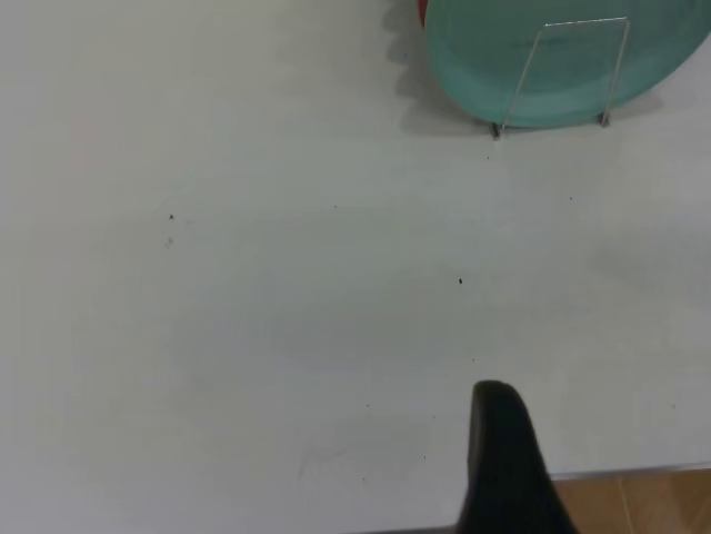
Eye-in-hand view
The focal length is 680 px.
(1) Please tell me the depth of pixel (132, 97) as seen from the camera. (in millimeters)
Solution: 552 millimeters.
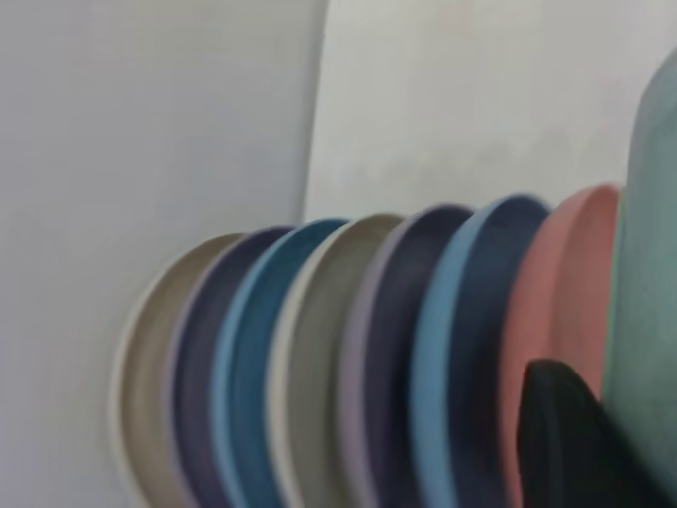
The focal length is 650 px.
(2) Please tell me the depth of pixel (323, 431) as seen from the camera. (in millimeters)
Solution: 297 millimeters.
